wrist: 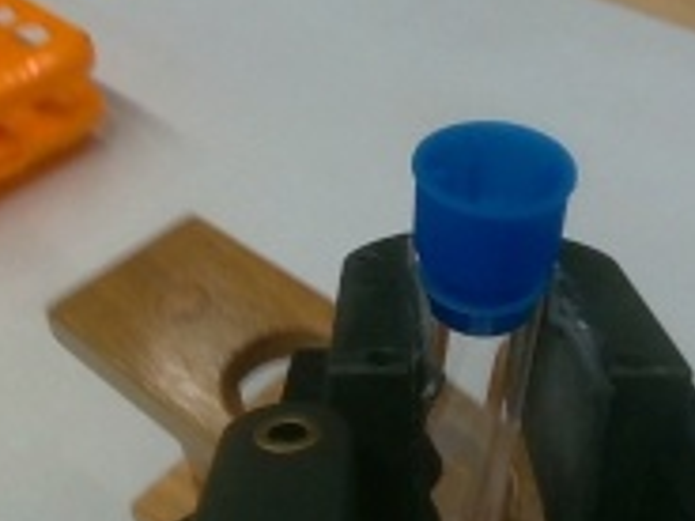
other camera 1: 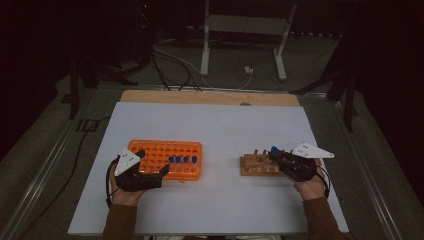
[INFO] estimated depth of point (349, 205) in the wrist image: 297 mm.
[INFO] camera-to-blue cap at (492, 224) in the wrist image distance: 65 mm.
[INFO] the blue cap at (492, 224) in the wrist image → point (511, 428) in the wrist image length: 30 mm.
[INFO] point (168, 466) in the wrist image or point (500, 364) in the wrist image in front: Point (500, 364) in the wrist image.
